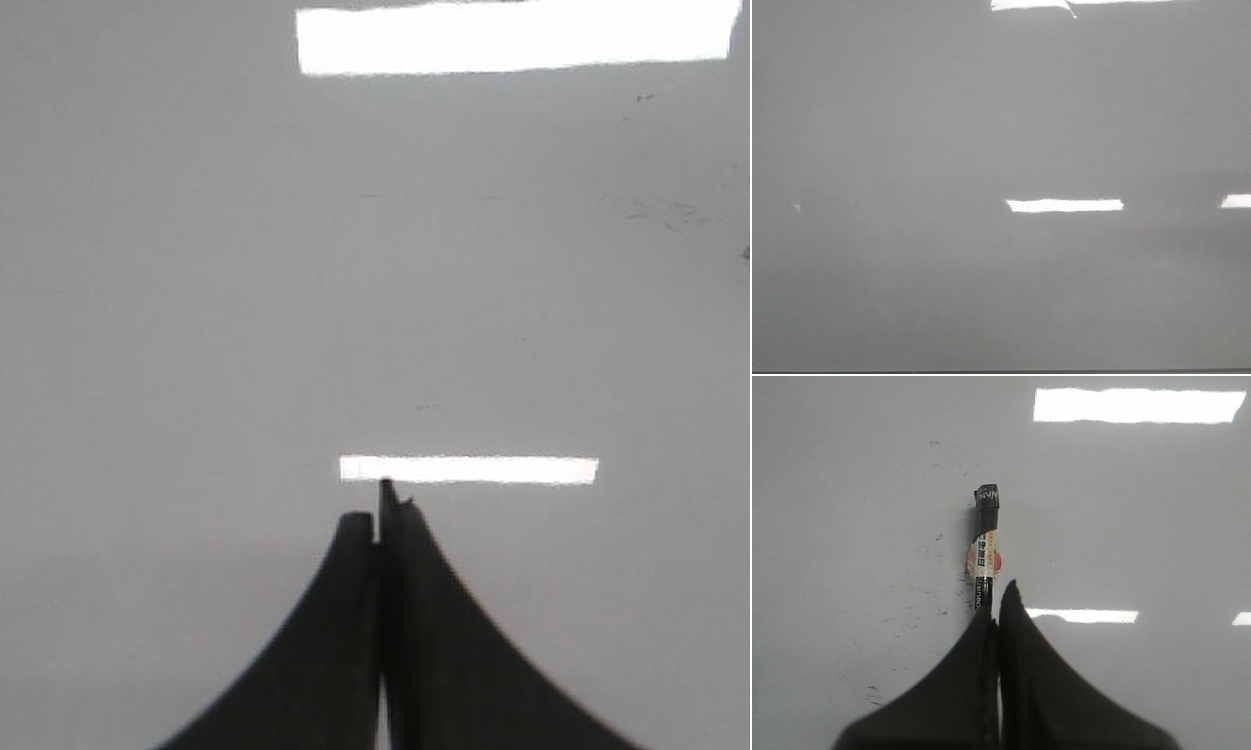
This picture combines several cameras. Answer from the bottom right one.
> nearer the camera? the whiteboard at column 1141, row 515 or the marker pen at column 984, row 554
The marker pen.
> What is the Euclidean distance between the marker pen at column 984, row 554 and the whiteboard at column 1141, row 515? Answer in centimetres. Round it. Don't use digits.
Sixteen centimetres.
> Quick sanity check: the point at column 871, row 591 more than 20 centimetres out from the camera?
Yes.
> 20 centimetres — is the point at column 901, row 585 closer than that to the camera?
No.
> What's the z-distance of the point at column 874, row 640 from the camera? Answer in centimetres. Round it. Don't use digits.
Thirty-two centimetres.
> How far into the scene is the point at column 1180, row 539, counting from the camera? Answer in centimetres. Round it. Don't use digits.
Thirty-six centimetres.
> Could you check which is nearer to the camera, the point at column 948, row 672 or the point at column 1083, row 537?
The point at column 948, row 672.
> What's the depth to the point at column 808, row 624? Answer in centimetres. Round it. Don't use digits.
Thirty-two centimetres.
